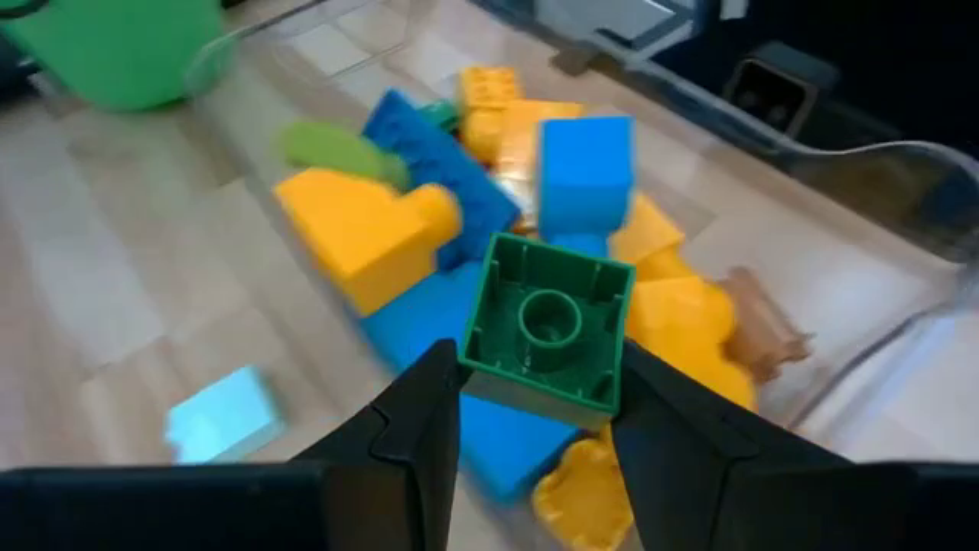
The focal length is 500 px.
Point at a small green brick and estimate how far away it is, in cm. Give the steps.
Pixel: (542, 346)
Opposite edges: (531, 410), (571, 253)
Size in pixels = √((571 - 531)² + (410 - 253)²) = 162 px
Actual size ≈ 3.5 cm
Distance = focal length × actual size / size in pixels = 500 × 3.5 / 162 = 10.8 cm
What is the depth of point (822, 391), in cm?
21.7
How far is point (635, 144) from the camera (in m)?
0.317
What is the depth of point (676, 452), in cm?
7.1
